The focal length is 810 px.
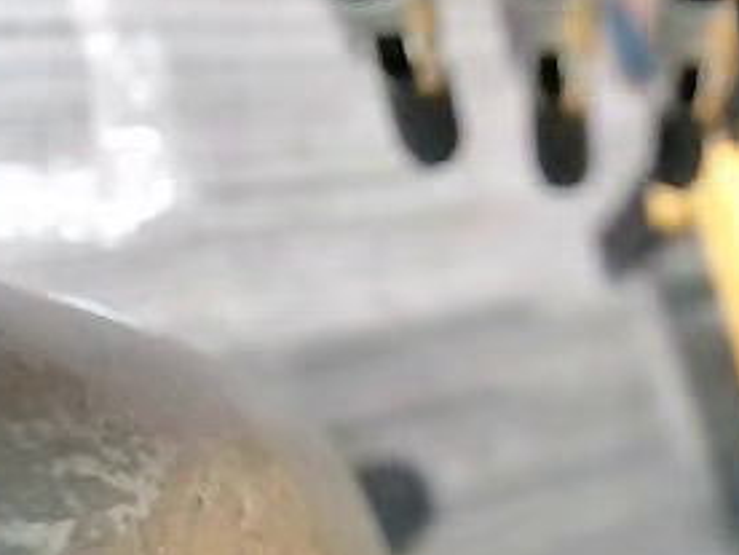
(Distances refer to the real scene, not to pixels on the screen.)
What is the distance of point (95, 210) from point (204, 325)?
0.098 m

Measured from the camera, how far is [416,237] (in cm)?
57.3

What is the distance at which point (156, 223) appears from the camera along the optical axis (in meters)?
0.559

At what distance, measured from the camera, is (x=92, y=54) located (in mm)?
599

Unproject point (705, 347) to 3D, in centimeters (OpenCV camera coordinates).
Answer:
(25.1, 5.2, 56.7)

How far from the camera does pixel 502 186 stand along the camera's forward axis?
1.958 feet

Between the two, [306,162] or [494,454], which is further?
[306,162]

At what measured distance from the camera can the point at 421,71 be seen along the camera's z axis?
0.160 meters

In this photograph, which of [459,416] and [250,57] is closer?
[459,416]

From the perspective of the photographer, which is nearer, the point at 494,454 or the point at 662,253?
the point at 494,454

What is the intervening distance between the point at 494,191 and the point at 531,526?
24.4 centimetres

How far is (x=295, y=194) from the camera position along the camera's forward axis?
57.6 centimetres

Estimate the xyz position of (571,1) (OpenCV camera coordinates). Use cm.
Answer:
(3.2, -4.4, 12.7)

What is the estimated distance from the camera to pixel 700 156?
0.539 feet

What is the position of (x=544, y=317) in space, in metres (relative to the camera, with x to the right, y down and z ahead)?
(0.123, 0.029, 0.561)

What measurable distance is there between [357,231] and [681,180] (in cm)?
40.6

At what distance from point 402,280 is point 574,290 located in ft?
0.407

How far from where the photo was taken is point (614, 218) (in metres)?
0.596

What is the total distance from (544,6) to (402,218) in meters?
0.450

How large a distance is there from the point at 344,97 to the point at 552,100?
1.527 feet

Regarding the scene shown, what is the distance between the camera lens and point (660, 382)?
1.812ft
